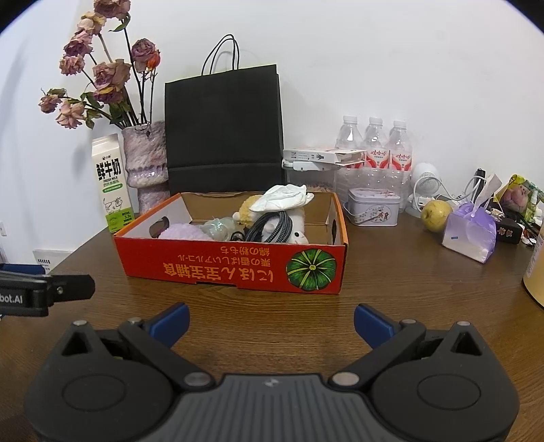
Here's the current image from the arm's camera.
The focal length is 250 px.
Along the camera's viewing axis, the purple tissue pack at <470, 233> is 345 mm out.
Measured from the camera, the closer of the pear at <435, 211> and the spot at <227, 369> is the spot at <227, 369>.
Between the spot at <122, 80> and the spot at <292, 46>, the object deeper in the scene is the spot at <292, 46>.
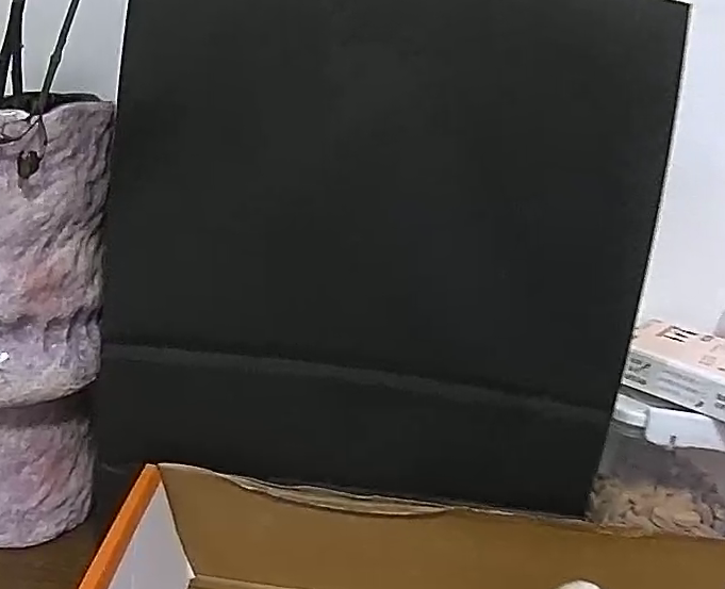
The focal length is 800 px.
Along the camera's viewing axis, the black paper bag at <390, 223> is 356 mm out.
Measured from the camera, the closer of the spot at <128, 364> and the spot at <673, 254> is the spot at <128, 364>.
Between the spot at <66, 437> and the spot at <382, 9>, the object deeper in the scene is the spot at <66, 437>.
